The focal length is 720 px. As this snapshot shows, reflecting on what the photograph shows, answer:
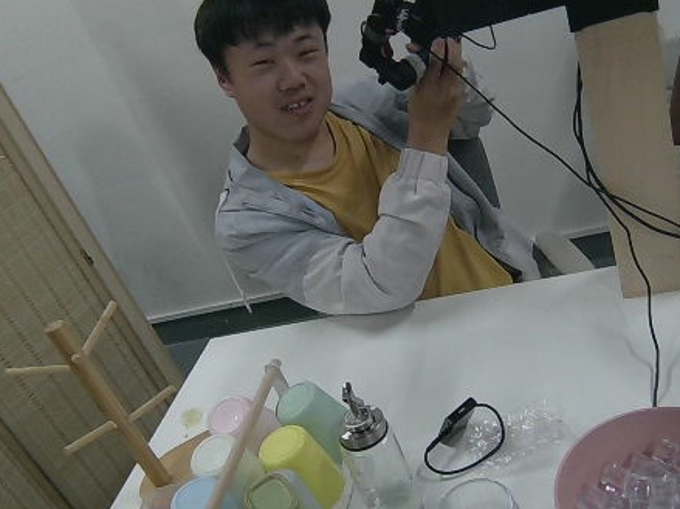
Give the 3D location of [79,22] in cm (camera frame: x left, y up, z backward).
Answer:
(79.6, 71.2, -233.0)

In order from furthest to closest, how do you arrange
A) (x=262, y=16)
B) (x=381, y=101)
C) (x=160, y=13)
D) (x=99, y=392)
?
(x=160, y=13) > (x=381, y=101) > (x=262, y=16) > (x=99, y=392)

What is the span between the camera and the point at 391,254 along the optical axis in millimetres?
1104

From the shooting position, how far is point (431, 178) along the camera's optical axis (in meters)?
1.11

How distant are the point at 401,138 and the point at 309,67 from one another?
0.26 m

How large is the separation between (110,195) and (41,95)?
0.39m

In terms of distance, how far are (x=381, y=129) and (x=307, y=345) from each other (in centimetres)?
40.2

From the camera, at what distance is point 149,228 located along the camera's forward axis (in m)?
2.68

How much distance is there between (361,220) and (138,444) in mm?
505

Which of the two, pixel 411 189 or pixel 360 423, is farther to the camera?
pixel 411 189

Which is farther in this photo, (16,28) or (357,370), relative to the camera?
(16,28)

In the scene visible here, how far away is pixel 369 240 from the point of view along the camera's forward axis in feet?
3.70

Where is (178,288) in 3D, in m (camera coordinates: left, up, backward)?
(0.608, -0.132, -2.796)

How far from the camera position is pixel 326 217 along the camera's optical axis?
1.19 meters

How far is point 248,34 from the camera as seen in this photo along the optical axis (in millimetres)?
1043

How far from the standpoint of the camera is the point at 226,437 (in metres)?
0.78

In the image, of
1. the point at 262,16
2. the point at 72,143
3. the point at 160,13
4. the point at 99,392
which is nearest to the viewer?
the point at 99,392

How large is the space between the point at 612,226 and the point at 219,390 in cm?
66.0

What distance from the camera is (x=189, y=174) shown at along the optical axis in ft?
8.31

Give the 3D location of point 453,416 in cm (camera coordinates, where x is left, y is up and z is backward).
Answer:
(-13.4, -19.4, -84.1)

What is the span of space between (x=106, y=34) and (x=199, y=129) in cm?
38.7

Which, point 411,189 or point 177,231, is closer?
point 411,189

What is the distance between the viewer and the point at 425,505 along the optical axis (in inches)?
31.89
